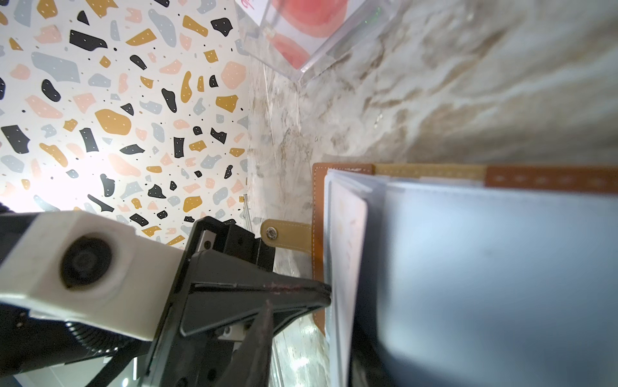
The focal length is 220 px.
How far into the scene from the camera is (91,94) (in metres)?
0.471

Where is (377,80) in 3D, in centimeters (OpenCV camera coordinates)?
(3.1, -4.3, 9.1)

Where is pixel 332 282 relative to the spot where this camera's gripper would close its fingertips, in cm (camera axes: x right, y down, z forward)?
(1.5, -0.6, 1.9)

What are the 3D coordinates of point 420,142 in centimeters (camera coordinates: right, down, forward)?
(3.9, -1.5, 7.2)

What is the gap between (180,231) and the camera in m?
0.674

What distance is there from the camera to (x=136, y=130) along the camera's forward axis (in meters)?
0.524

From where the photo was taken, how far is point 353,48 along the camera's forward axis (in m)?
0.106

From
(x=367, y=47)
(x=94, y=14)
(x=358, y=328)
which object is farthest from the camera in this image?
(x=94, y=14)

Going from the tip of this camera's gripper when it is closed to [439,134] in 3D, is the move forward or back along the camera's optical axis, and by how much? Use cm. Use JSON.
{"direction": "back", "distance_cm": 2.9}

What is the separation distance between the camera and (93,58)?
17.61 inches

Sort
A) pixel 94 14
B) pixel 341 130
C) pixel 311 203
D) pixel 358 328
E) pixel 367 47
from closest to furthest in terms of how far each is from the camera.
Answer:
pixel 358 328, pixel 367 47, pixel 341 130, pixel 311 203, pixel 94 14

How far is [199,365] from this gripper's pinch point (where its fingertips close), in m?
0.077

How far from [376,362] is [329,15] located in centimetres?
12.6

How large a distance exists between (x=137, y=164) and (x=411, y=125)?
67.3 centimetres

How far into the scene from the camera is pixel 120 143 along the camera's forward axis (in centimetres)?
52.6

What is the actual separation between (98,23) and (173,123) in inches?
8.08

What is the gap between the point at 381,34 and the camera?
0.088 m

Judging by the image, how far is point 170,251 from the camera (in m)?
0.133

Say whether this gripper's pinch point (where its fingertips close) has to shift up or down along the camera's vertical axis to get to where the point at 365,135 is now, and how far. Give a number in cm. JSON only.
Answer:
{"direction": "up", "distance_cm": 7.4}

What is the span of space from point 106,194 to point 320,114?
680mm

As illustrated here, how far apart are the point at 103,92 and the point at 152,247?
1.810ft

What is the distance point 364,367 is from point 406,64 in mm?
92

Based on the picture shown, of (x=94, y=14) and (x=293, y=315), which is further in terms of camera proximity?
(x=94, y=14)

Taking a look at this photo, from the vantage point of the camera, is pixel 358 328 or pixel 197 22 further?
pixel 197 22

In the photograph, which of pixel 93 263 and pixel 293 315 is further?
pixel 293 315

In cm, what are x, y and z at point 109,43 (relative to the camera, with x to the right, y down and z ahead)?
(-40.1, -28.6, 44.5)

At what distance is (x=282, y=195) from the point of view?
244 millimetres
